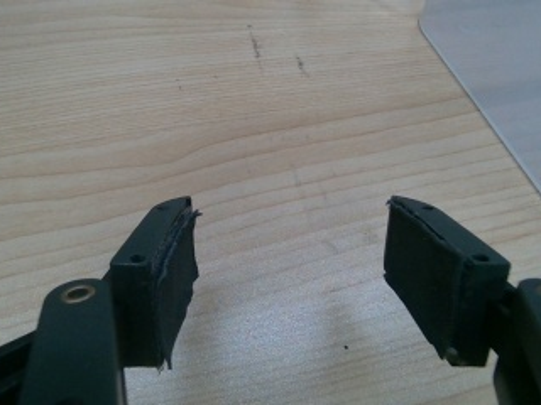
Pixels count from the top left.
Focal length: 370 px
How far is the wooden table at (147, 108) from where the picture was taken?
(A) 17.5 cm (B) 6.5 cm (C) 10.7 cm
A
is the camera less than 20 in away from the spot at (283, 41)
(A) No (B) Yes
B
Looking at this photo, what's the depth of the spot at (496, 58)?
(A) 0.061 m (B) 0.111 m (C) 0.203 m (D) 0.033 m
C
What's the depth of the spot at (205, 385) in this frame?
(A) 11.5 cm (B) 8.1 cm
A
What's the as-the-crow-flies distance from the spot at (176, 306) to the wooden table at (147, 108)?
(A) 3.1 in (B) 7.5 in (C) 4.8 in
C
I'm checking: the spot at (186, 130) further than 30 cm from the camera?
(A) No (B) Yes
A
